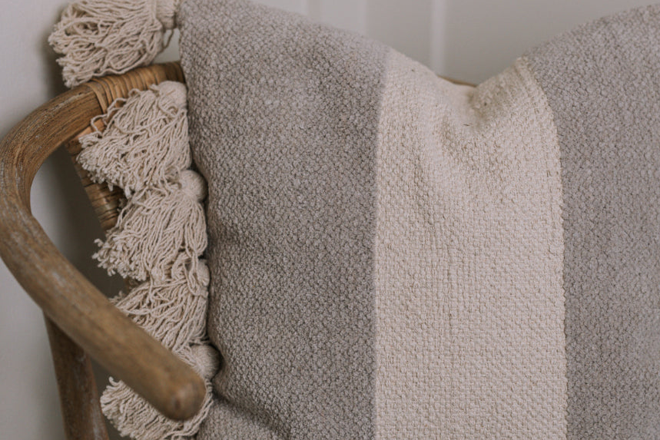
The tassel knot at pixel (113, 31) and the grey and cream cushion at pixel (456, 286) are 36 centimeters apart.
